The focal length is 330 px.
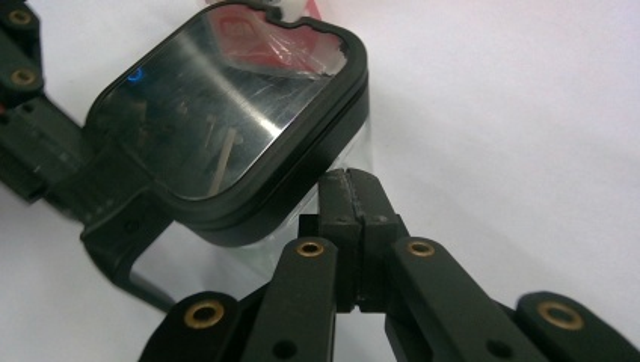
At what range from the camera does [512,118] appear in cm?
17.4

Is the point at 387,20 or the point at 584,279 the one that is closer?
the point at 584,279

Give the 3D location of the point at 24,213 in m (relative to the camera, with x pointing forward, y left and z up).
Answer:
(0.207, 0.187, -0.021)

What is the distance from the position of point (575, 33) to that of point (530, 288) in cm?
16.1

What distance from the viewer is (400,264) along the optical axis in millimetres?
67

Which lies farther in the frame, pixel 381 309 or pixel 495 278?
pixel 495 278

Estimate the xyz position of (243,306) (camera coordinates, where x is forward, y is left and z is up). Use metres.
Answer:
(0.061, 0.014, -0.023)

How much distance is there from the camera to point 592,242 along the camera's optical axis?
0.137 metres

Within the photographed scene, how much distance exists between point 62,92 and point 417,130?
27.4 centimetres

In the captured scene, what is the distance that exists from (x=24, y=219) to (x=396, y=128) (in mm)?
234

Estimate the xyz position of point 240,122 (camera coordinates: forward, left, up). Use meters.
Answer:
(0.110, 0.026, 0.019)

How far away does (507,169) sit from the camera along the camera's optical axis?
0.161 meters

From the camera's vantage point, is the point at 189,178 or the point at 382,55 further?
the point at 382,55

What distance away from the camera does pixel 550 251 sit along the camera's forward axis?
0.139 m

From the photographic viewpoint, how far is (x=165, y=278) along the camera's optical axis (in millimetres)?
167

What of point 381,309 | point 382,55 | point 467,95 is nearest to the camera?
point 381,309

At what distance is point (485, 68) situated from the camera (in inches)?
7.69

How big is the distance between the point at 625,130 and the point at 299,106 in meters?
0.168

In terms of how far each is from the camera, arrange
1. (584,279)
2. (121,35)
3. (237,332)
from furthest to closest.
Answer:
(121,35) → (584,279) → (237,332)

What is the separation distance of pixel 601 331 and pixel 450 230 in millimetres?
101

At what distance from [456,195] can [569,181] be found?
0.167 ft

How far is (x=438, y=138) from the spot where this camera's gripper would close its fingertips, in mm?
91

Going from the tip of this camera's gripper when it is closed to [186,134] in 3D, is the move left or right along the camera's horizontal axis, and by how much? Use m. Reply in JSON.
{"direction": "left", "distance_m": 0.053}

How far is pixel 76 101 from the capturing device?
250 mm

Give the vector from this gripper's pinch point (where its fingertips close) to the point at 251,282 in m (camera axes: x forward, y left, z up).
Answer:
(0.044, 0.041, -0.042)

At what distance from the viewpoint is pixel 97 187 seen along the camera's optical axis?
97mm

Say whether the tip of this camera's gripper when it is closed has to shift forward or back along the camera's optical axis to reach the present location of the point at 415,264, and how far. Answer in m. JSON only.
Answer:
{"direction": "back", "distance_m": 0.047}
